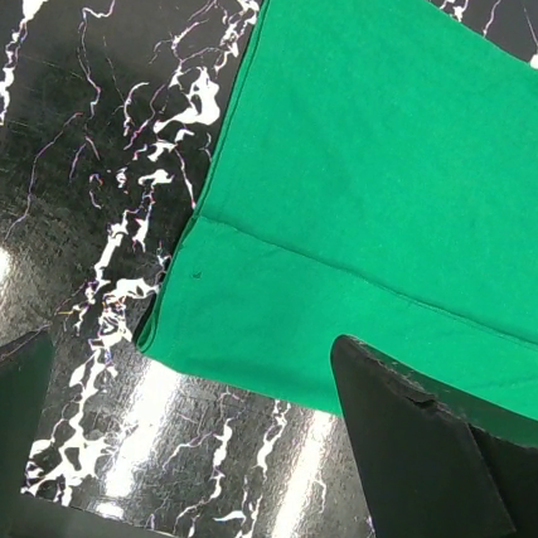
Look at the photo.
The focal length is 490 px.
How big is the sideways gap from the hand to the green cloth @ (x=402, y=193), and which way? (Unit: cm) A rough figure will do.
16 centimeters to the right
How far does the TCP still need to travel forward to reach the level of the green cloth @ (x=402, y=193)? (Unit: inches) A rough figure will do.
around 9 inches
